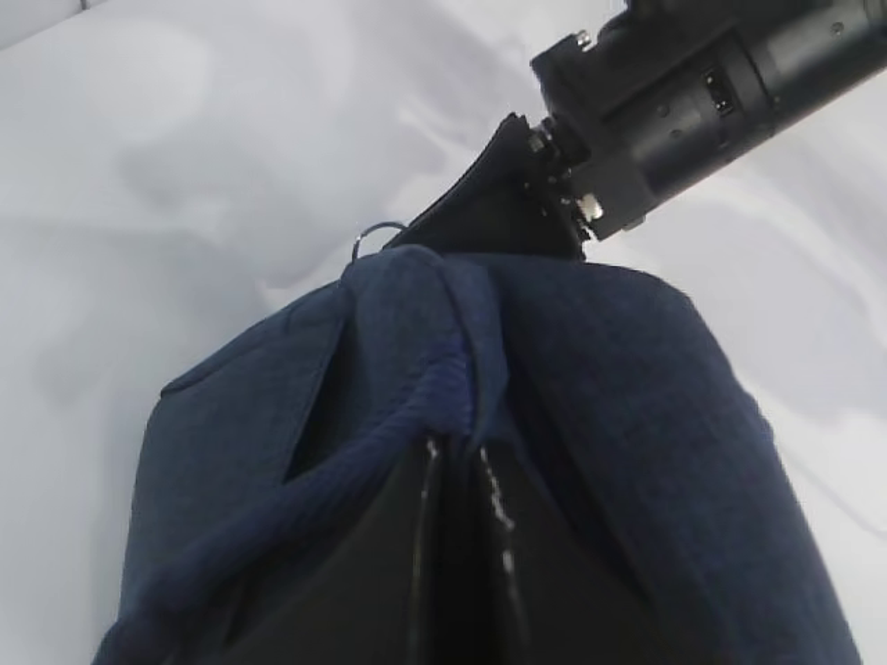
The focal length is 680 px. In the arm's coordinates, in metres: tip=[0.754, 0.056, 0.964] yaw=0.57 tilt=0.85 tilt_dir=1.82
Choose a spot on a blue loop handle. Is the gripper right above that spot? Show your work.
Blue loop handle: pixel (451, 381)
Spot straight below the gripper: (308, 559)
Gap right in the image ≈ -0.008 m, after correcting for the viewing angle (in raw pixels, the point is right of the landing spot)
Gap up in the image ≈ 0.013 m
Image right, in the arm's axes = (cos(yaw), sin(yaw)) = (cos(0.57), sin(0.57)) = (0.842, 0.540)
Image up, in the arm's axes = (-sin(yaw), cos(yaw)) = (-0.540, 0.842)
Move = gap right * image right + gap up * image up = -0.008 * (0.842, 0.540) + 0.013 * (-0.540, 0.842) = (-0.014, 0.007) m
Target = tip + move = (0.754, 0.056) + (-0.014, 0.007) = (0.740, 0.063) m
Distance to move = sqrt((-0.014)^2 + 0.007^2) = 0.016 m
Lined up (within 0.02 m)? 0.016 < 0.02, so yes
